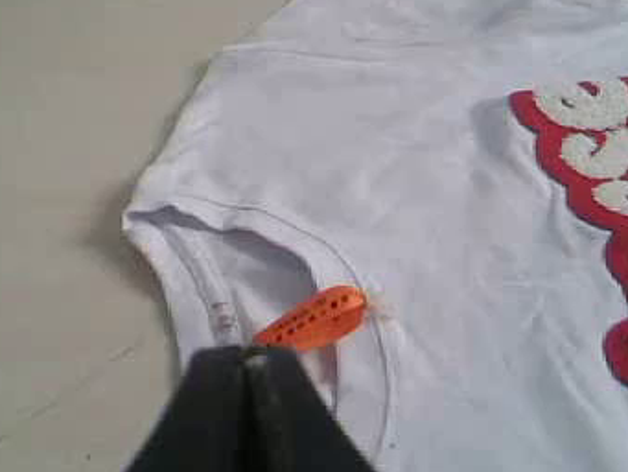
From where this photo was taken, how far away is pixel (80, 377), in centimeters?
35.8 centimeters
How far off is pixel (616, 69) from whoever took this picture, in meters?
0.511 meters
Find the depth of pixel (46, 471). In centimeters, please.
32.6 centimeters
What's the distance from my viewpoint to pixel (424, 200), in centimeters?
43.3 centimeters
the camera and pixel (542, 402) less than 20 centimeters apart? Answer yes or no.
No
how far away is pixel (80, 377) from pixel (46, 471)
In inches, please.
1.7 inches
